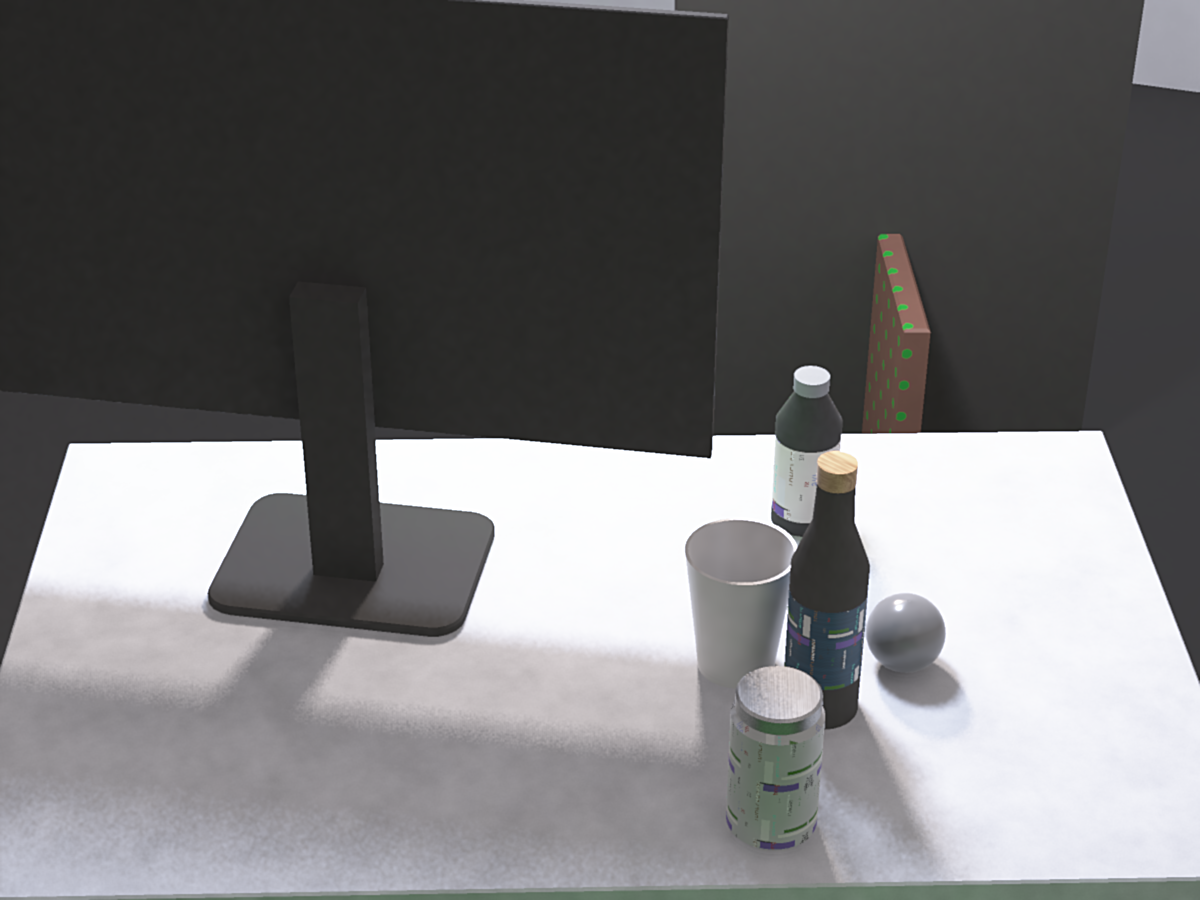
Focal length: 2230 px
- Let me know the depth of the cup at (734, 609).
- 1.72 m
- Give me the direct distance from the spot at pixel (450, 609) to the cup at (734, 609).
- 0.26 m
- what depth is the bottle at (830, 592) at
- 1.66 m
